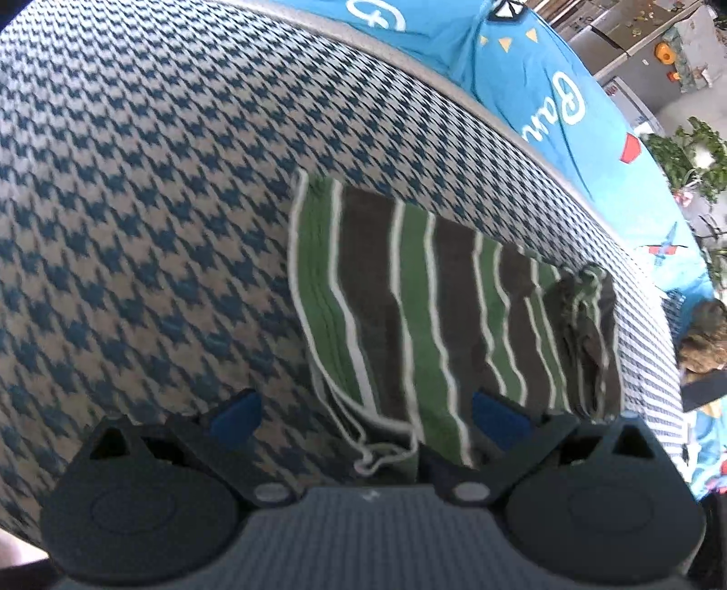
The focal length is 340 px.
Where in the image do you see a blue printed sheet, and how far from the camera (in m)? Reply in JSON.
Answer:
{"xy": [559, 90], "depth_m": 0.357}

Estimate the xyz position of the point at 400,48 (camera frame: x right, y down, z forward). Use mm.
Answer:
(38, -337, 332)

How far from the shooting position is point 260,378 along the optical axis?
0.537ft

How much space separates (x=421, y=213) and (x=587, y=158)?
41.8cm

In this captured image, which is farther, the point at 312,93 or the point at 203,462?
the point at 312,93

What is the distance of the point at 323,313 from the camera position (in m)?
0.191

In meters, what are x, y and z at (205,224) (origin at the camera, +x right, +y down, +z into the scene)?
(-0.096, -0.052, 0.175)

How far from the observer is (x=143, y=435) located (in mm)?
71

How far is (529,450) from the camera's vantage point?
7.1 cm

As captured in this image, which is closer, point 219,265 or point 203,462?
point 203,462

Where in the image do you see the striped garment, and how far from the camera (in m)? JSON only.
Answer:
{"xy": [432, 308], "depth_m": 0.227}

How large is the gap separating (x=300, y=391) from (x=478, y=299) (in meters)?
0.153

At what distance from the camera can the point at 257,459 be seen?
5.84 inches

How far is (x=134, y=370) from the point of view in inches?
5.21

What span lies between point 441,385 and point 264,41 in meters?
0.352

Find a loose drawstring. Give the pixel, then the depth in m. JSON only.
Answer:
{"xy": [366, 467], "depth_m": 0.172}

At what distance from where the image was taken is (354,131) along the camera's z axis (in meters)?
0.257

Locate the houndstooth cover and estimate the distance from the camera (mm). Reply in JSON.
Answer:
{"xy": [136, 204], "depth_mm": 155}

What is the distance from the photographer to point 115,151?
15.3 centimetres

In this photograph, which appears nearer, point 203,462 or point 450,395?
point 203,462

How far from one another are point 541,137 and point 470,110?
14.1 centimetres
